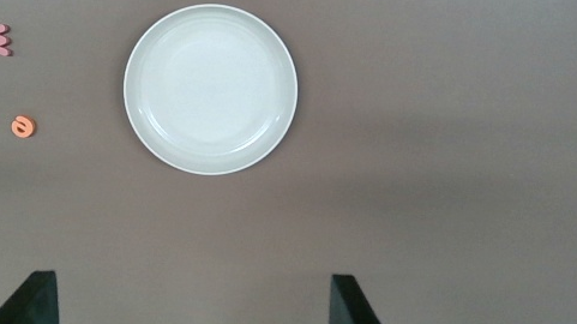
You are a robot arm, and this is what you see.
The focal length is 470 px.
the empty beige plate at (210, 89) forward separation from the gripper tips along the gripper's pointing direction: 395 mm
Wrist-cam up/down from the gripper's centerline toward the empty beige plate at (210, 89): Up
